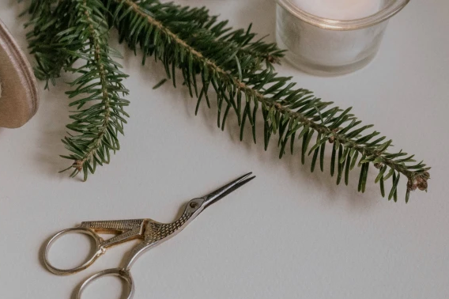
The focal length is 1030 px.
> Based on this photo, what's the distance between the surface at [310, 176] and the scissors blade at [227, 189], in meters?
0.036
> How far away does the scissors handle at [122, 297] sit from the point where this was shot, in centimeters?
40.9
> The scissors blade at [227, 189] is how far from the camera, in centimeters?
42.8
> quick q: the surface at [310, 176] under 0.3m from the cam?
no
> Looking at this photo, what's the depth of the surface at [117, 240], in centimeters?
41.8
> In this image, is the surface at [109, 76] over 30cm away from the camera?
yes
